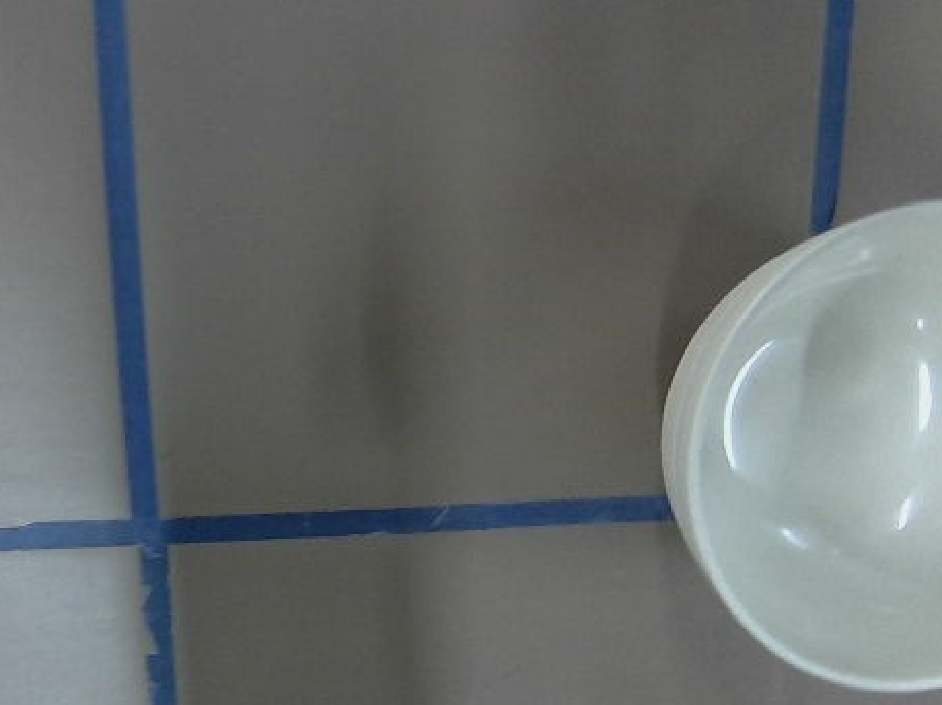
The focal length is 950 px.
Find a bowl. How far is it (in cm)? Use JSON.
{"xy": [827, 432], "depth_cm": 35.1}
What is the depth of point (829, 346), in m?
0.344
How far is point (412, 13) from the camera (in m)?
0.313
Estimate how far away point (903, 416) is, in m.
0.350
